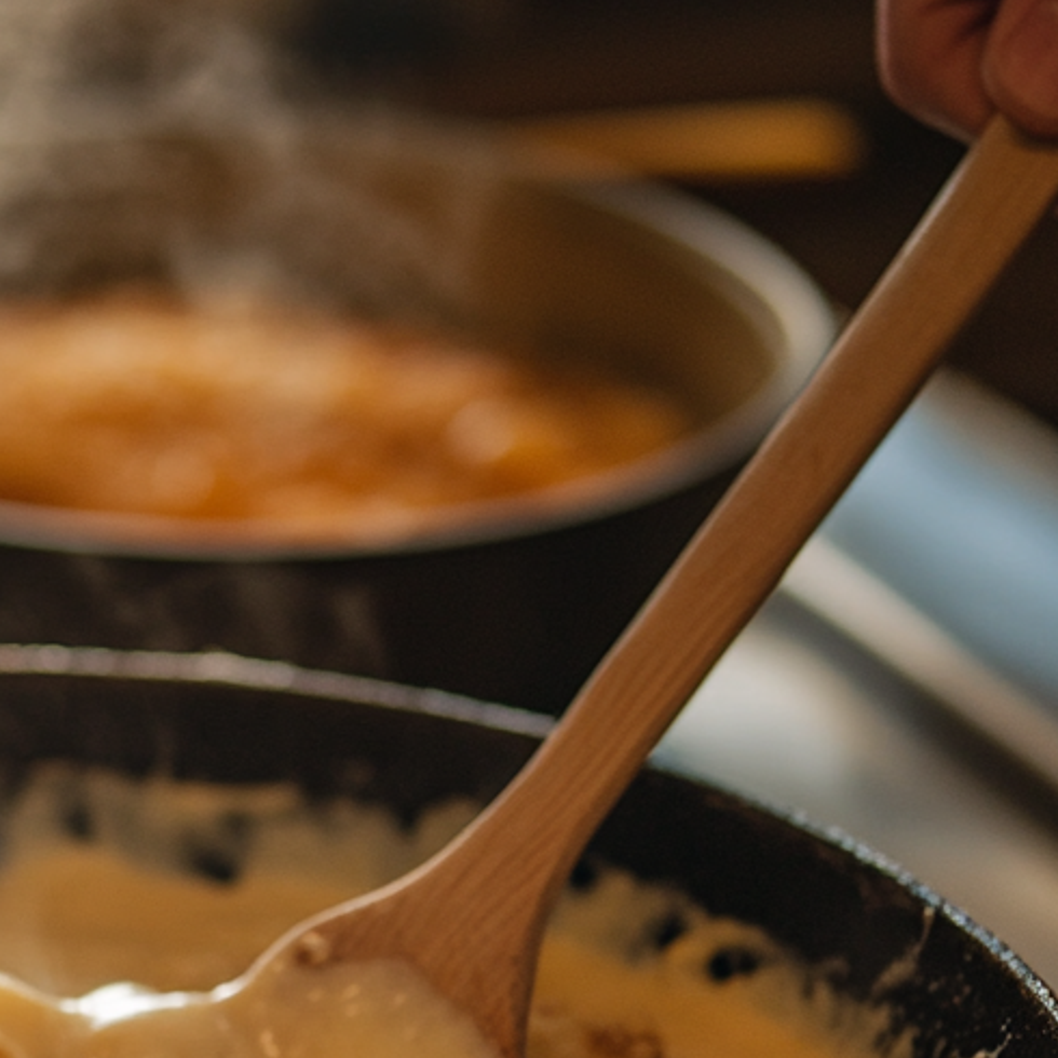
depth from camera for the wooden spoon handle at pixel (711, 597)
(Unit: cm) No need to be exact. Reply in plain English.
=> From the lens, the wooden spoon handle at pixel (711, 597) is about 50 cm away.
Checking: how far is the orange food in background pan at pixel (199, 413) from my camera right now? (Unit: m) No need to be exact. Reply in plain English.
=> The camera sees the orange food in background pan at pixel (199, 413) at a depth of 0.72 m.
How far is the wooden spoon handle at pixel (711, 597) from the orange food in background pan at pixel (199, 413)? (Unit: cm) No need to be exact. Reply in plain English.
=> The vector from the wooden spoon handle at pixel (711, 597) to the orange food in background pan at pixel (199, 413) has a length of 24 cm.
